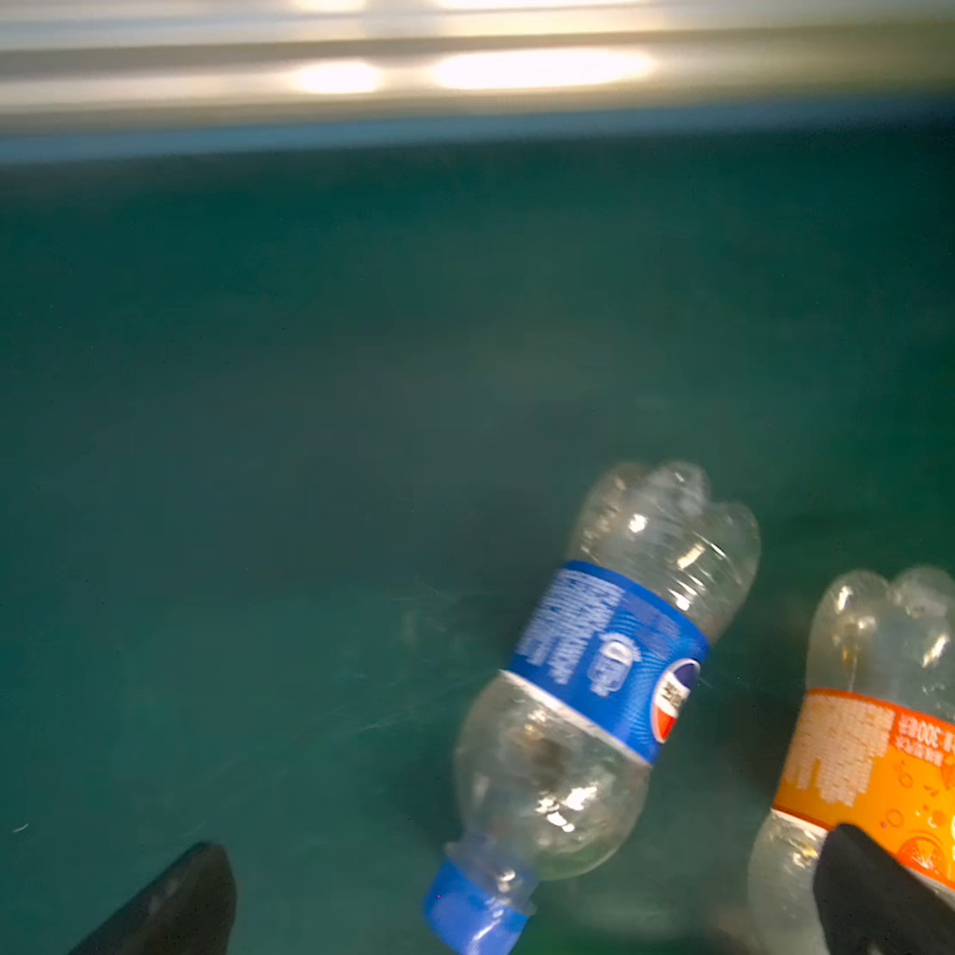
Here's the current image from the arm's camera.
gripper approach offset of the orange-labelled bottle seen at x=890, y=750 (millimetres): 69
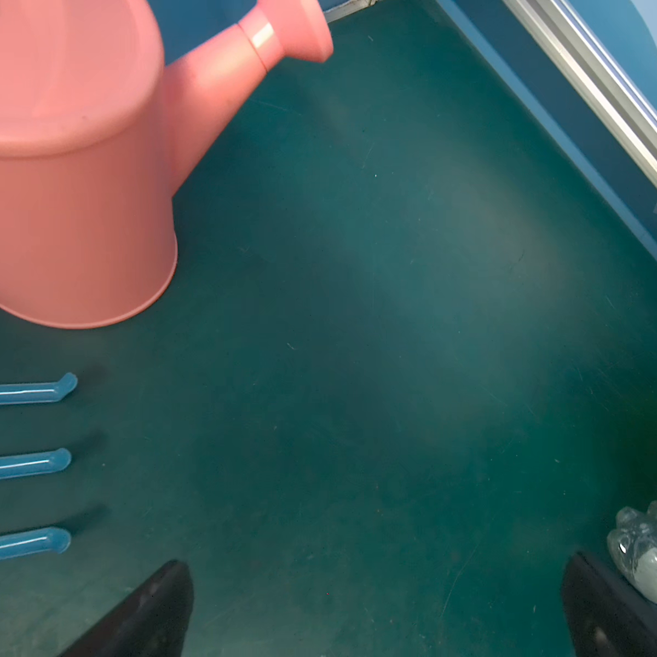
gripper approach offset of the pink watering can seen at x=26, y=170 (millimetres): 55
